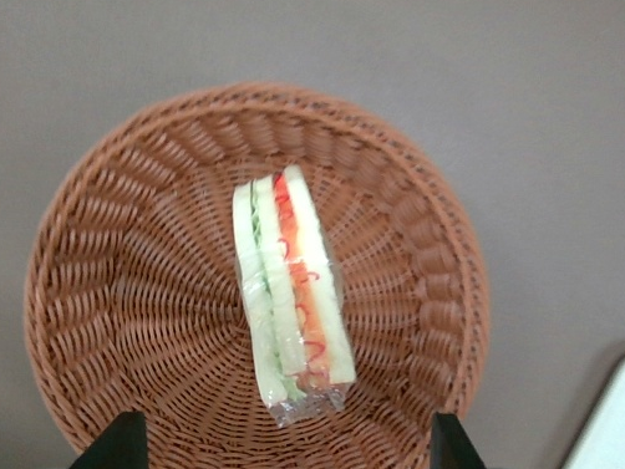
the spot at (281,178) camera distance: 30.2 centimeters
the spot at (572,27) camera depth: 34.6 centimeters
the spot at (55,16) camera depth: 34.8 centimeters
